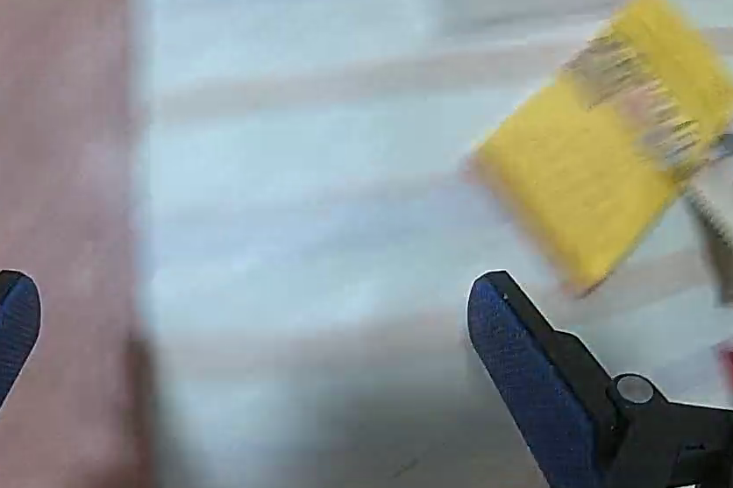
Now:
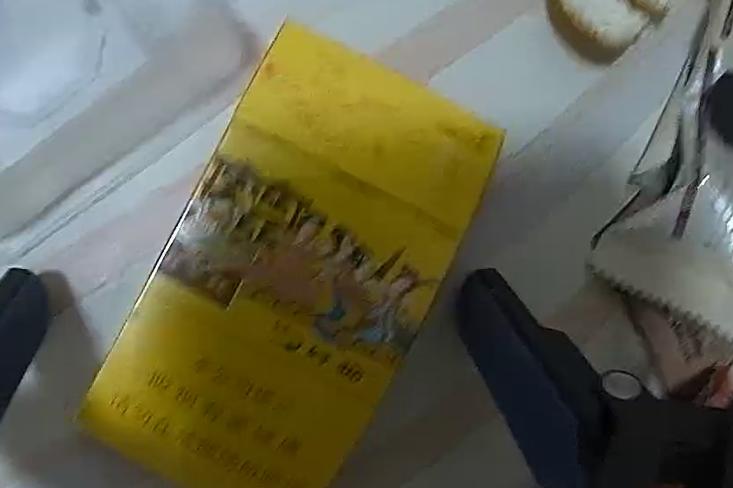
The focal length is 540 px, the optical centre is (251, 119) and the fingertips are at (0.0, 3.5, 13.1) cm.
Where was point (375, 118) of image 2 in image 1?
[692, 53]
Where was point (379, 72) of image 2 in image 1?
[688, 37]
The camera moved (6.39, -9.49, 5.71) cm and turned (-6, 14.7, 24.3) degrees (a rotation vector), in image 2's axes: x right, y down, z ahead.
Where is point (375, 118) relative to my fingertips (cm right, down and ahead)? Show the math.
Match in image 1: (692, 53)
Lens distortion: too large to triangulate
Depth by eye ≈ 11.2 cm
Right of the camera = (x - centre x) · depth / focal length = (375 - 251) · 11.2 / 540 = 2.6 cm
Down from the camera = (y - centre y) · depth / focal length = (118 - 119) · 11.2 / 540 = 0.0 cm
Offset = (right, down, depth) - fingertips = (2.6, 0.0, 11.2) - (0.0, 3.5, 13.1) = (2.6, -3.5, -1.9) cm
Between the fingers? no
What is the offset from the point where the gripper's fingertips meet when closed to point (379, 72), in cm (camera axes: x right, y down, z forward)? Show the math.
Match in image 1: (688, 37)
Lens distortion: too large to triangulate
Depth by eye ≈ 11.4 cm
Right of the camera = (x - centre x) · depth / focal length = (379 - 251) · 11.4 / 540 = 2.7 cm
Down from the camera = (y - centre y) · depth / focal length = (72 - 119) · 11.4 / 540 = -1.0 cm
Offset = (right, down, depth) - fingertips = (2.7, -1.0, 11.4) - (0.0, 3.5, 13.1) = (2.7, -4.5, -1.7) cm
Between the fingers? no
